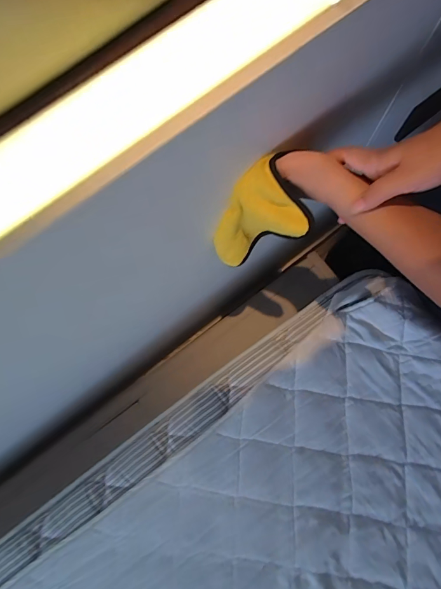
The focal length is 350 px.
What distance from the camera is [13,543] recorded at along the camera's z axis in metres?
0.640

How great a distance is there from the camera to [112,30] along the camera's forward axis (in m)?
0.279

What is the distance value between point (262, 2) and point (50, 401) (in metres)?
0.766

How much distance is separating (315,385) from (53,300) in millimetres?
556

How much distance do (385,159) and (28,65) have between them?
31.7 centimetres

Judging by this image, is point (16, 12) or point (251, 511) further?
point (251, 511)

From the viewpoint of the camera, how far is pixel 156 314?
803 millimetres

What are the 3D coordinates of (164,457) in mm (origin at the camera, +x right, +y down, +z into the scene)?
(-102, 299, 650)

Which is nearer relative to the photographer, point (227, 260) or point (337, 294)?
point (227, 260)

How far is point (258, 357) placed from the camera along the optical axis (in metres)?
0.686

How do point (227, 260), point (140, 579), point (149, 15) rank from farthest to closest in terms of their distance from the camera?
point (140, 579) → point (227, 260) → point (149, 15)

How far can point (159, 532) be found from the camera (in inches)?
24.26

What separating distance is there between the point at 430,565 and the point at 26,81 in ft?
2.811

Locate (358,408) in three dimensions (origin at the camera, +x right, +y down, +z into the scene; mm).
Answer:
(252, 207, 646)

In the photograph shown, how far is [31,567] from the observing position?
2.021 feet

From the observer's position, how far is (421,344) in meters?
0.644

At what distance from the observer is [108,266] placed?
0.756m

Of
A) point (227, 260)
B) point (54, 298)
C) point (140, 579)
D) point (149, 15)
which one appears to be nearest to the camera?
point (149, 15)

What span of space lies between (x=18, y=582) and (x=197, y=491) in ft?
1.113

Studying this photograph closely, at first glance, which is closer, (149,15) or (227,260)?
(149,15)

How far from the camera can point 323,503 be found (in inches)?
24.57

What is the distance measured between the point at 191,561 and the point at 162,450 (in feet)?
0.613

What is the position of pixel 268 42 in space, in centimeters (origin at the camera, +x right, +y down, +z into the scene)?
(4.5, -23.6, 33.2)
